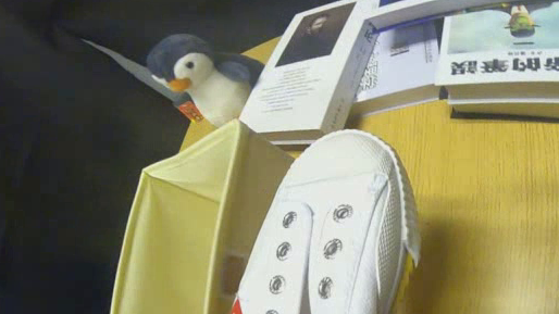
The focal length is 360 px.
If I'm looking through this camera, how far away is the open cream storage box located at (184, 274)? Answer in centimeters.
approx. 39.5 centimeters
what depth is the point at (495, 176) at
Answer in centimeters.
approx. 26.2 centimeters
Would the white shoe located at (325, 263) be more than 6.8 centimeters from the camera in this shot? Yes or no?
yes
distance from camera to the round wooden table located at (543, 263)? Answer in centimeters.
approx. 19.8 centimeters
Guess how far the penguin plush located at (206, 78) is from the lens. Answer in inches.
approx. 20.0 inches
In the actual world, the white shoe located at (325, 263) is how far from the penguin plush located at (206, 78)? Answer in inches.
approx. 17.4 inches
